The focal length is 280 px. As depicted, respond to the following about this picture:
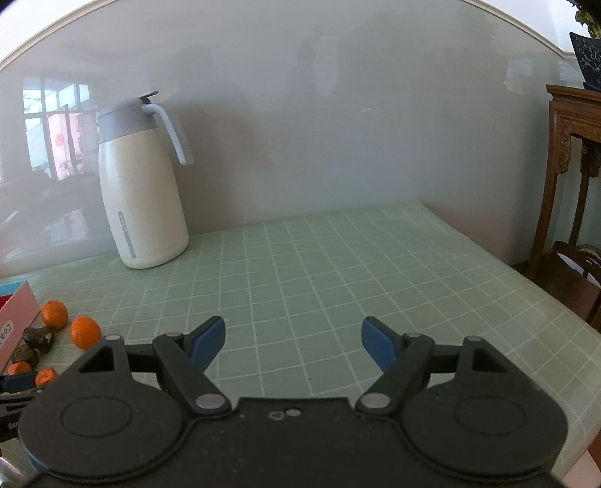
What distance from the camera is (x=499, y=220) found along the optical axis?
64.1cm

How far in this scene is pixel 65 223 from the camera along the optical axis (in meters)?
0.457

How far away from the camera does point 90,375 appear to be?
5.6 centimetres

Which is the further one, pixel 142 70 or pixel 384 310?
pixel 142 70

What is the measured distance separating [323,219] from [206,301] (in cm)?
27.4

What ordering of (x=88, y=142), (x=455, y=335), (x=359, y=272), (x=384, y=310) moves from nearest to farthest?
1. (x=455, y=335)
2. (x=384, y=310)
3. (x=359, y=272)
4. (x=88, y=142)

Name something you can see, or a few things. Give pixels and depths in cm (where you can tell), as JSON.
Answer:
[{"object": "green grid mat", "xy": [338, 270], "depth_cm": 35.2}, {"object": "fruits", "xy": [85, 332], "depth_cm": 23.4}, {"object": "wooden chair", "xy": [581, 200]}]

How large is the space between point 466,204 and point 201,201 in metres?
0.606

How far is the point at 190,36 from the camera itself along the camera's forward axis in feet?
1.183

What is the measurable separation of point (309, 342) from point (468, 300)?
17.9 cm

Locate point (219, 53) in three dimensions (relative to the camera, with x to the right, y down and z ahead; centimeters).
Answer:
(-13.3, -35.5, 38.7)

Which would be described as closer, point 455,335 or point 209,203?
point 455,335

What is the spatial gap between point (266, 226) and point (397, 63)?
424mm

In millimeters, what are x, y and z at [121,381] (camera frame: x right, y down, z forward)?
(-44, 32, 56)

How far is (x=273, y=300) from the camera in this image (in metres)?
0.310

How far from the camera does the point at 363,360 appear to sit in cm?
22.1

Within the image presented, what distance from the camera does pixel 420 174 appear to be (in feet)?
1.789

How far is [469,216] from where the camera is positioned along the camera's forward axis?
614 mm
